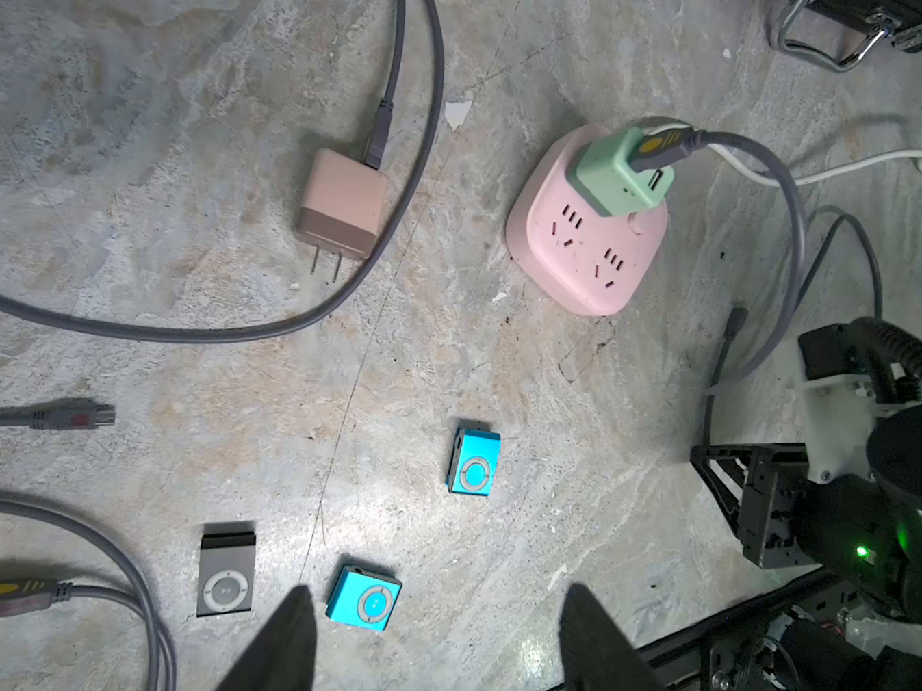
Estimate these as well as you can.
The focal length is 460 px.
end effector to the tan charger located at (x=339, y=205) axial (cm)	18.6
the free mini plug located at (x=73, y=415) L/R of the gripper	left
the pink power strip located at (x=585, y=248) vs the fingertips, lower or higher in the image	higher
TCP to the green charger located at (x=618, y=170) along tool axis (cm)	19.9
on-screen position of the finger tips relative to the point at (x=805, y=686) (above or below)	above
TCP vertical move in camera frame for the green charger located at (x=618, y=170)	up
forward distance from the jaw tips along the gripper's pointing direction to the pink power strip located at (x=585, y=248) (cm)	22.8
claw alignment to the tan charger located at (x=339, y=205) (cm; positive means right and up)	[-5.2, +3.7]
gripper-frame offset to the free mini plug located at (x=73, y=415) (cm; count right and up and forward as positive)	[-17.8, -4.4, +12.4]
